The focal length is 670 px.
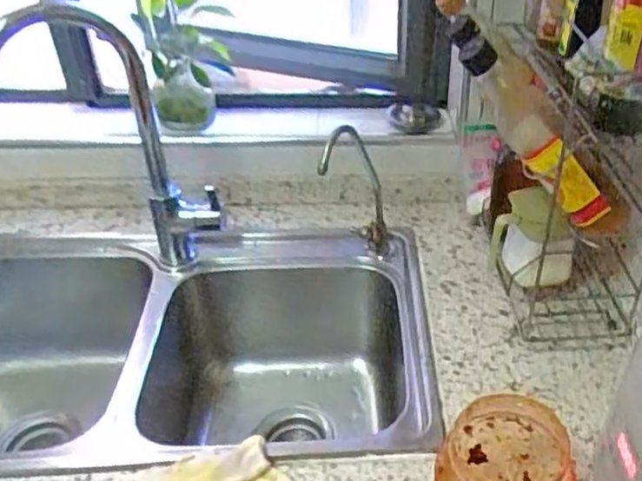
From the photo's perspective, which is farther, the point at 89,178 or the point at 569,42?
the point at 89,178

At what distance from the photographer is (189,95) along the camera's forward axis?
98.3 centimetres

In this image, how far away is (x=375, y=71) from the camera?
1143mm

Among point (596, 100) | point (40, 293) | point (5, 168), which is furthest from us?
point (40, 293)

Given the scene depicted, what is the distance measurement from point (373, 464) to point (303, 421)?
1.140ft

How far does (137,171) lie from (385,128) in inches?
14.45

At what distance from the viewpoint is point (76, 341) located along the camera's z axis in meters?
1.163

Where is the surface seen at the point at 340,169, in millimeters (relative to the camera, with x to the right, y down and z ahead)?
(34, -105, 1015)

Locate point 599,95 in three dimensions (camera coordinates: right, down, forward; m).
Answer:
(0.258, -0.134, 0.592)

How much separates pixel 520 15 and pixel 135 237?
1.999 feet

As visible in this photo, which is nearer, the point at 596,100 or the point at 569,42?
the point at 596,100

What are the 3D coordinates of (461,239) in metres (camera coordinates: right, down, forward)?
(0.210, -0.002, 0.966)

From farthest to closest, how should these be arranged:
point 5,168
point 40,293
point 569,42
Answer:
point 40,293, point 5,168, point 569,42

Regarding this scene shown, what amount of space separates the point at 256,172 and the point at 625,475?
68.2cm

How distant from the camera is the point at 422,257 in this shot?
0.941m

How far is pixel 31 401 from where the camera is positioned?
1.051m

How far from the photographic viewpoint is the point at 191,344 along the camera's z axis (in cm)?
98.5

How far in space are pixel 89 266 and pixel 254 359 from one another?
0.982ft

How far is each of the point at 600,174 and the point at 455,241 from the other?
31.8cm

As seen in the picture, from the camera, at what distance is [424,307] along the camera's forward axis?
859 millimetres

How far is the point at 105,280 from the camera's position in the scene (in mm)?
1101

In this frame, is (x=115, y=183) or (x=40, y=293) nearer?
(x=115, y=183)

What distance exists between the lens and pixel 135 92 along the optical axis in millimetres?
812
